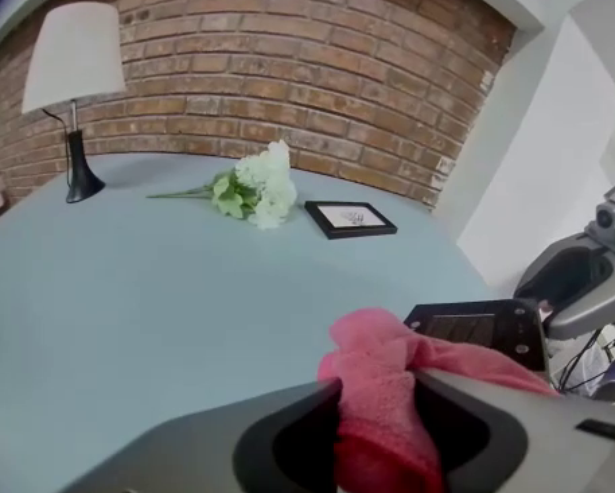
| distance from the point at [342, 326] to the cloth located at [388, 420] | 5.7 cm. |
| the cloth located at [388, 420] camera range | 6.5 cm. |
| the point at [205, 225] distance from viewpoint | 30.5 cm. |
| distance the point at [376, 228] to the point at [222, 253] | 25.3 cm. |
